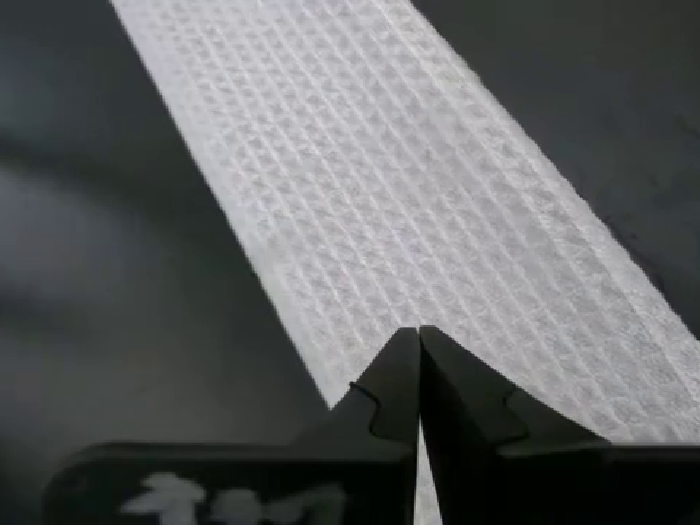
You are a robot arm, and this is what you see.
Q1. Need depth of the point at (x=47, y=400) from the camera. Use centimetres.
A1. 24.3

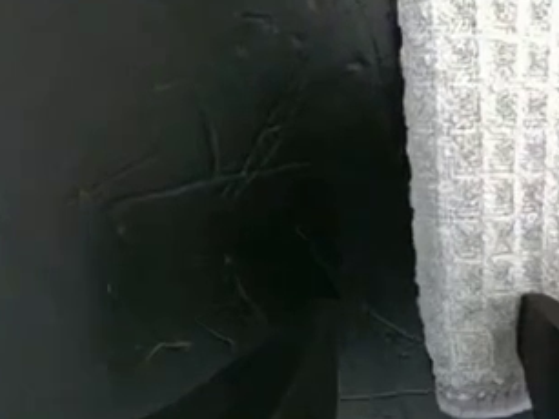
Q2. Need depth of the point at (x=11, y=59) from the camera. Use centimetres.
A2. 10.5

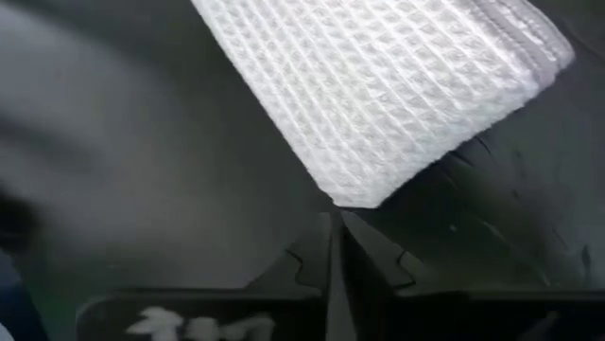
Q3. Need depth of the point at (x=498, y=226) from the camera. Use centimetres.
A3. 13.0

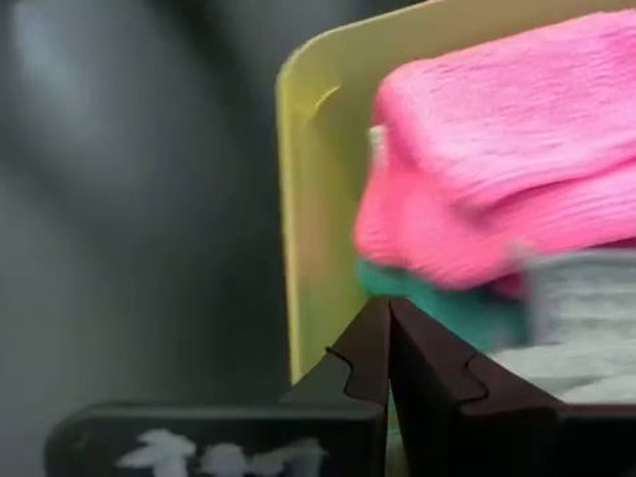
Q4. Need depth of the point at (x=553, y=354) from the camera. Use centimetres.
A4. 10.3

